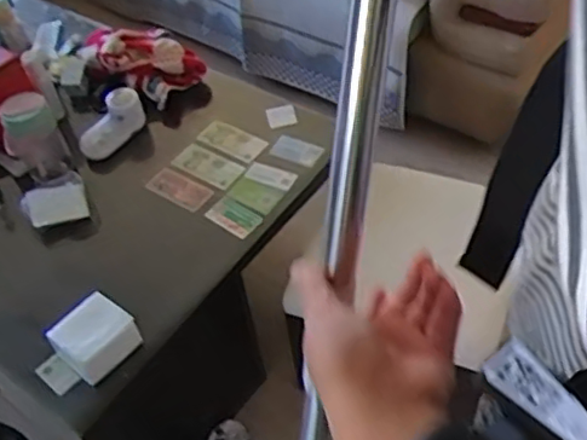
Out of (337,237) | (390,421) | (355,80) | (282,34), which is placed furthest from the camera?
(282,34)

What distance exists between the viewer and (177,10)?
218.2 centimetres

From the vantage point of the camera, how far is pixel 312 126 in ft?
4.477

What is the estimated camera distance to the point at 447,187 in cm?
132.7

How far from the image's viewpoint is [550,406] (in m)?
0.308

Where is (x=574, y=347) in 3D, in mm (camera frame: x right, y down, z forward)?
(139, 63, 344)

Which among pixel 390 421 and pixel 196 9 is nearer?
pixel 390 421

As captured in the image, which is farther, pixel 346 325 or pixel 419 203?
pixel 419 203

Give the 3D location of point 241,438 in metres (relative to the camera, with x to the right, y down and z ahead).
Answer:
(-0.098, 0.413, 1.318)

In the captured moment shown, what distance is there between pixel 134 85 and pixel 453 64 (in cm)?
73.3

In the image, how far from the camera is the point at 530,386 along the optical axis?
31.7cm

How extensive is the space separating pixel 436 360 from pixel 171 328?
70.5 cm

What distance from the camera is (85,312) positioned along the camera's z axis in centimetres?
101.1

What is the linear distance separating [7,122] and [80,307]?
355mm

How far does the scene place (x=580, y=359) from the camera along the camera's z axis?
0.341m

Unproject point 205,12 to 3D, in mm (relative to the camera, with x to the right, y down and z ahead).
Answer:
(-266, -624, 2098)

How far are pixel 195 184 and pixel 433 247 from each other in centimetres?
45.8

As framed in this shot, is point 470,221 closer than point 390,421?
No

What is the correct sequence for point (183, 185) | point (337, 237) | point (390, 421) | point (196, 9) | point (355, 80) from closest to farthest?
point (390, 421)
point (355, 80)
point (337, 237)
point (183, 185)
point (196, 9)

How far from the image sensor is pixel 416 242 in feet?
4.387

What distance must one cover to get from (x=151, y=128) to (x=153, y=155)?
0.053 metres

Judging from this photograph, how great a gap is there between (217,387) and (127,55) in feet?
2.205

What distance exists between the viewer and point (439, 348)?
408 mm
